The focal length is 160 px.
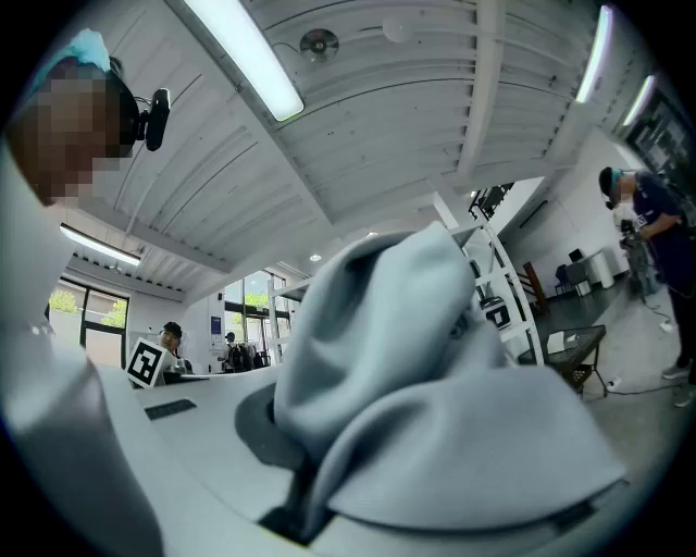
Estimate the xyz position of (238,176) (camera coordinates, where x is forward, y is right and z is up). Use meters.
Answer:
(1.274, -1.060, 0.946)

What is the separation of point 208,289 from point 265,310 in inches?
118.86

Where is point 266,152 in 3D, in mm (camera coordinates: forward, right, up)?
(1021, -630, 942)

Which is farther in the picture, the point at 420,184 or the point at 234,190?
the point at 420,184

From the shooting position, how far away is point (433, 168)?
5.627 feet

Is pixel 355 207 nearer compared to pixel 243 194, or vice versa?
pixel 243 194

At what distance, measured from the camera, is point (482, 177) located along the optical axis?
66.47 inches

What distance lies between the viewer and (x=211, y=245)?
6.541ft

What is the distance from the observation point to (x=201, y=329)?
10.443 feet

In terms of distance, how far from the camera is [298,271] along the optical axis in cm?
580.0

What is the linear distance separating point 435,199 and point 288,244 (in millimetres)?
2069

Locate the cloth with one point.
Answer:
(436, 413)

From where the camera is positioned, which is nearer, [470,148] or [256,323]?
[470,148]

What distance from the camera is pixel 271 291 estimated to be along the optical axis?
143.9 cm

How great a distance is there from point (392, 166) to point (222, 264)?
2.94m

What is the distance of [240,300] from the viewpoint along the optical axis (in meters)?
4.74

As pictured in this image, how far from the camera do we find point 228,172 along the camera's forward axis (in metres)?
1.19

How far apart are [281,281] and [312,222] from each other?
445.7cm
